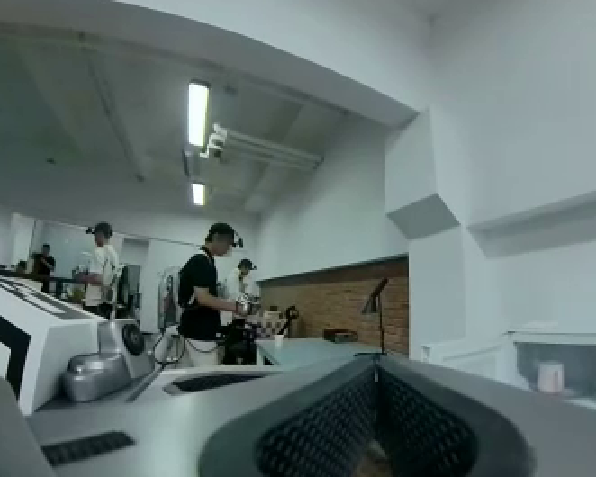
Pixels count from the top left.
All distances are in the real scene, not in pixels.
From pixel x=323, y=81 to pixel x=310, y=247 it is 2.17 m.
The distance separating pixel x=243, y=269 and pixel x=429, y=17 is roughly 3.80 m.
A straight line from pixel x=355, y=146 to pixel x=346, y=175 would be 0.30 m long.
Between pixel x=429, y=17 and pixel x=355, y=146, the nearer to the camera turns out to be pixel x=429, y=17.
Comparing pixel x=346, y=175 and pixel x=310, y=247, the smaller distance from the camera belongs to pixel x=346, y=175.
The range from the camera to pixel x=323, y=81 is 1.21 m.
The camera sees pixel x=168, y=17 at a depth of 0.94 m.
